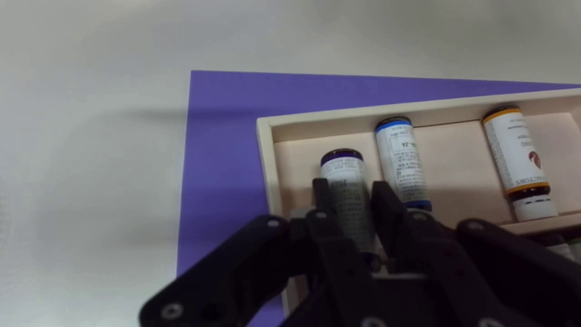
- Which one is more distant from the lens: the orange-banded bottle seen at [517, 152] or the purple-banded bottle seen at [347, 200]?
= orange-banded bottle
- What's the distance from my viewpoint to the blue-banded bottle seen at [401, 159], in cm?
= 20.3
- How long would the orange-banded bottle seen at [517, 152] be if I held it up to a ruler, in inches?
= 3.0
